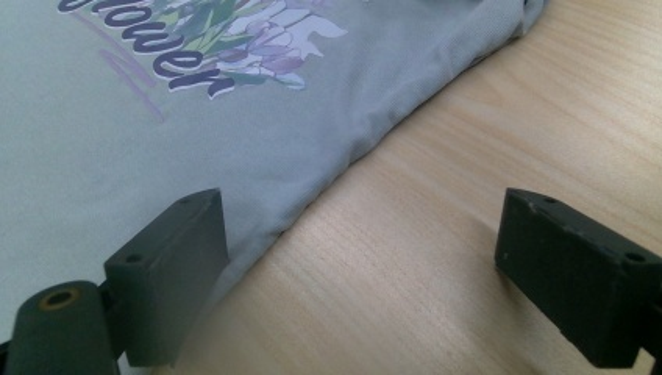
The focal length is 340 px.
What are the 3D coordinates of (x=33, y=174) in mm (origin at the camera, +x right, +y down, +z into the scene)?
(-104, -4, 118)

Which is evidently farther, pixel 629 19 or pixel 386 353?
pixel 629 19

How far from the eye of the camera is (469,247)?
10.3 centimetres

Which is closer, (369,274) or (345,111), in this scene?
(369,274)

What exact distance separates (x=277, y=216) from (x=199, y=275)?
0.04 meters

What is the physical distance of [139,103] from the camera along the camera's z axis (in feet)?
0.43

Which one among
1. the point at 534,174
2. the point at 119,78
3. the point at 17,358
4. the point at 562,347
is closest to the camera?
the point at 17,358

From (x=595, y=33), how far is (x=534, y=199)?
0.12 meters

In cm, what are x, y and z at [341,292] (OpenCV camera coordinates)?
(0.3, 3.1, 9.8)

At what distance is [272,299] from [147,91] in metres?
0.10

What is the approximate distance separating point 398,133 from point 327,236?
4.7 centimetres

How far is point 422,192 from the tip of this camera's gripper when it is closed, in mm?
22

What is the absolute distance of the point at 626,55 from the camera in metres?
0.14

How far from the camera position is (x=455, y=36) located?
132mm

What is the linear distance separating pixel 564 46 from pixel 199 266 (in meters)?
0.17

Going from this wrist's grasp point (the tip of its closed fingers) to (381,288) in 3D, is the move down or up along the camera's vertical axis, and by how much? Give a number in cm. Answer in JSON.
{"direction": "down", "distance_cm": 2.3}

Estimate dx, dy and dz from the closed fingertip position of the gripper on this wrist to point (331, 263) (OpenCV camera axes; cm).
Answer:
(-0.8, 1.6, -1.1)

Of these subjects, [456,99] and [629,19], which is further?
[629,19]

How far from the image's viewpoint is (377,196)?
112 millimetres

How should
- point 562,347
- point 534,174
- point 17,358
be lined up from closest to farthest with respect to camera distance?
point 17,358
point 562,347
point 534,174

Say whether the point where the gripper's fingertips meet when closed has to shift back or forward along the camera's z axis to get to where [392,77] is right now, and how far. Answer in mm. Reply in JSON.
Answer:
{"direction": "forward", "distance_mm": 22}

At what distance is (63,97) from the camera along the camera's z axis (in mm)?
135

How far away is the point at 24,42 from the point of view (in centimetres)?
15.2

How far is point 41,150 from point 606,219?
195 millimetres

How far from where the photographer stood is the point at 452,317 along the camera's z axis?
9.4cm

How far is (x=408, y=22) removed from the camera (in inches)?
5.89

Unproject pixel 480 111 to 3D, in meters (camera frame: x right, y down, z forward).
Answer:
(0.057, -0.029, 0.128)
